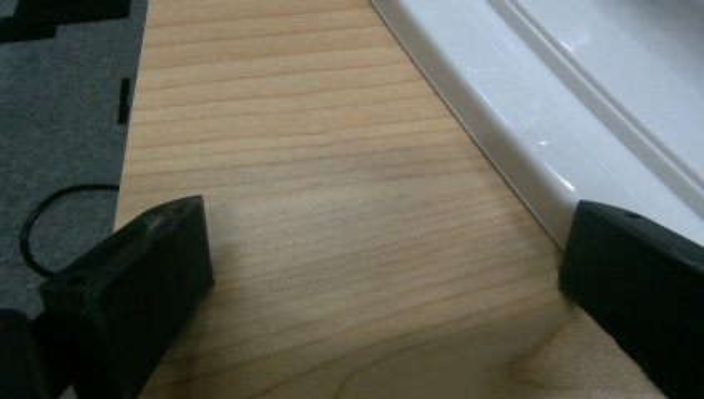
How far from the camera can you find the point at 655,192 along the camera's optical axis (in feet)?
0.34

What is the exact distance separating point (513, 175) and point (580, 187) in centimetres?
1.7

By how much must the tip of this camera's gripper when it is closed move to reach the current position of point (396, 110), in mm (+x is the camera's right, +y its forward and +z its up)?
(4, 7, 36)

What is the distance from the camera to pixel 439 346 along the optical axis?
89 mm

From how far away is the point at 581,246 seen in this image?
0.252 feet

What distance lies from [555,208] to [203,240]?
3.59 inches

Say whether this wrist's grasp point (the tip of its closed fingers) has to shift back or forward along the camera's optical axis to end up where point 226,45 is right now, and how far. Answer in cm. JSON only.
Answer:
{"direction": "forward", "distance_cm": 1.8}

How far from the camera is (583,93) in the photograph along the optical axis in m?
0.12

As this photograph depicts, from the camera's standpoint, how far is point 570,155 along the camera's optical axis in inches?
4.03

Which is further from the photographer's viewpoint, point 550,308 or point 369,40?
point 369,40

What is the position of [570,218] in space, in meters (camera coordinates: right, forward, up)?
(0.059, 0.096, -0.005)

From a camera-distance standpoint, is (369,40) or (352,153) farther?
(369,40)

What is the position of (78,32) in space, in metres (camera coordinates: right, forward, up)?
(-0.737, 0.968, 0.452)

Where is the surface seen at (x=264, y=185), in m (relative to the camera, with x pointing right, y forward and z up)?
(-0.025, 0.107, 0.004)

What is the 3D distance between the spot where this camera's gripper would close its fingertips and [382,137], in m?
0.03

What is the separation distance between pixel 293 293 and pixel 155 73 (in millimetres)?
92

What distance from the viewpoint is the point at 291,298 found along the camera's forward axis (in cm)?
9.4

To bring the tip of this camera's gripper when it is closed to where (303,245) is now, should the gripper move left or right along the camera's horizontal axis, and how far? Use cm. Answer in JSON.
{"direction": "left", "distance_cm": 2.4}

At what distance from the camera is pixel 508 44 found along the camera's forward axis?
0.401 ft

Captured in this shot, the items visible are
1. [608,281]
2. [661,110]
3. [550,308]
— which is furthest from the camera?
[661,110]

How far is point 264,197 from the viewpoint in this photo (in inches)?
4.16

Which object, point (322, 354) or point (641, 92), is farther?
point (641, 92)

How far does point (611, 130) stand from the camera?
11.3cm

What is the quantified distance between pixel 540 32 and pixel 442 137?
0.187ft

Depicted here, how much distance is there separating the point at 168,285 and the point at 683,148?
147 mm

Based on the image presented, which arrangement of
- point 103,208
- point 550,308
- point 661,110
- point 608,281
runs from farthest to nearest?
point 103,208
point 661,110
point 550,308
point 608,281

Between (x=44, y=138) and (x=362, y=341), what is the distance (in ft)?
3.42
